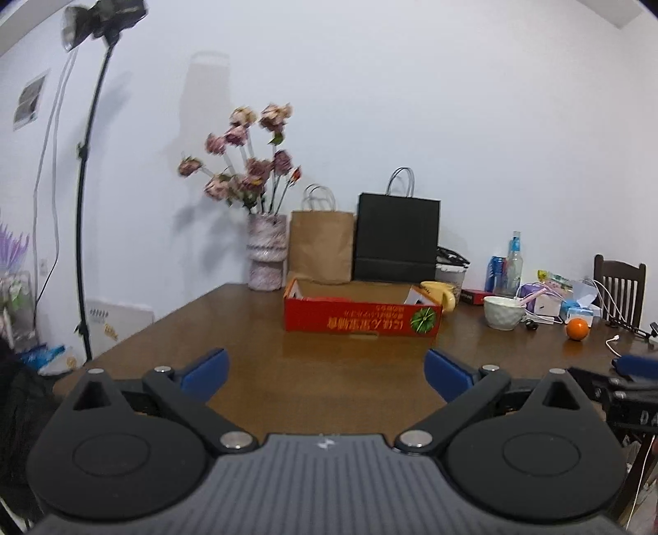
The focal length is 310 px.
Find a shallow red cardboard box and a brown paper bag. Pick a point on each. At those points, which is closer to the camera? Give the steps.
Shallow red cardboard box: at (353, 307), depth ~ 60.3 cm
Brown paper bag: at (320, 235), depth ~ 97.4 cm
Depths: 60.3 < 97.4
Answer: shallow red cardboard box
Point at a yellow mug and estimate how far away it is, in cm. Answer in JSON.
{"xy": [446, 296], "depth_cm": 77.1}
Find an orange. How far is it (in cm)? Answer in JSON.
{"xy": [576, 327], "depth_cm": 58.0}
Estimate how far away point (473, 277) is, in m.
1.03
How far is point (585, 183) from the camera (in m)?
0.92
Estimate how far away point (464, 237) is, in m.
1.01
